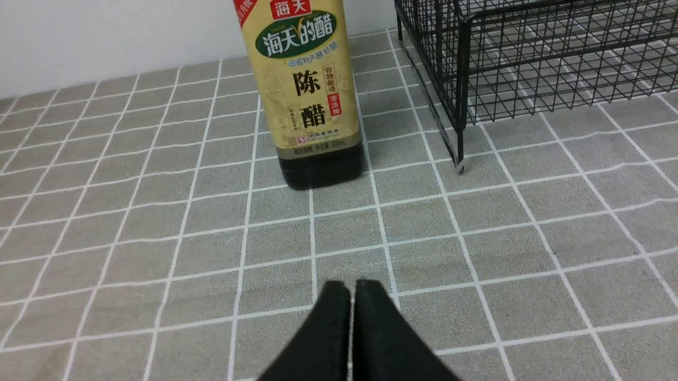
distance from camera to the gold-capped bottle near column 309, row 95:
340 millimeters
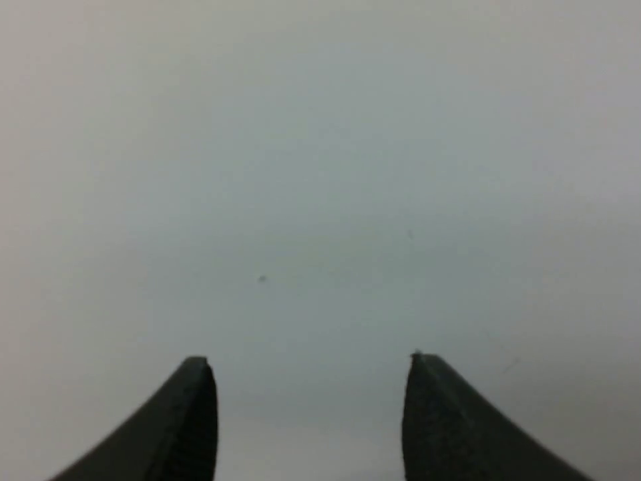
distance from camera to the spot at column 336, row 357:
246 millimeters
